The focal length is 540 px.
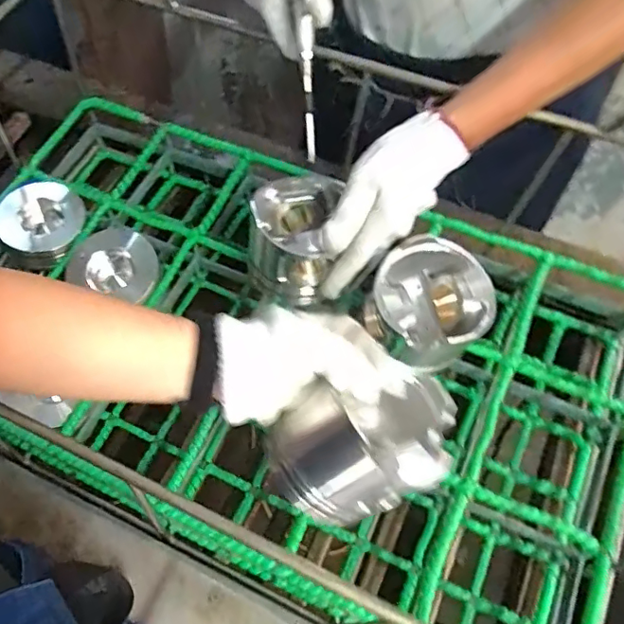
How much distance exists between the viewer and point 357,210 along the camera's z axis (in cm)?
54.9

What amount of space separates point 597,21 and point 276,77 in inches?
38.19

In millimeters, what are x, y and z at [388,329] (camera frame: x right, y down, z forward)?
(70, 20, 549)

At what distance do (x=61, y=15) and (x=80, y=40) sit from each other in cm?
6.3

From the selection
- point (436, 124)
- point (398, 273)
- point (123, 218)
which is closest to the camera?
point (436, 124)

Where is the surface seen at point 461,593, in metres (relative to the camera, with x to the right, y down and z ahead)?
(0.154, 0.298, 0.572)

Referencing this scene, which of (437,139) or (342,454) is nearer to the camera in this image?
(342,454)

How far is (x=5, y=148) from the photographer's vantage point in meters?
0.888

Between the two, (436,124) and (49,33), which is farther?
(49,33)

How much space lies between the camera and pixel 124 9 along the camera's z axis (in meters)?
0.855

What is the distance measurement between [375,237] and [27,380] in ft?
1.174

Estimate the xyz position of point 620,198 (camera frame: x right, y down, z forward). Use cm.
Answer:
(61.2, -21.8, 128.4)

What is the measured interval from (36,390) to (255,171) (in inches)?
19.51

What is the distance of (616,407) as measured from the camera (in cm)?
61.8

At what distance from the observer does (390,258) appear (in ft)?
1.882

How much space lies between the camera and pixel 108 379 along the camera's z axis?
0.358 m

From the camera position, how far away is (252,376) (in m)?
0.375

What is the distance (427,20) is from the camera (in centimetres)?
64.5

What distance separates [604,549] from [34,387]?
528 millimetres

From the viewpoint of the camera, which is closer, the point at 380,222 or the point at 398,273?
the point at 380,222

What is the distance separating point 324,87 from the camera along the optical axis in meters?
0.847

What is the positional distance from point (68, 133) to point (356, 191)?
1.627 ft

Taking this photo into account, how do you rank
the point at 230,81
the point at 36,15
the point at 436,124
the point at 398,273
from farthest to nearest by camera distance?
the point at 230,81
the point at 36,15
the point at 398,273
the point at 436,124
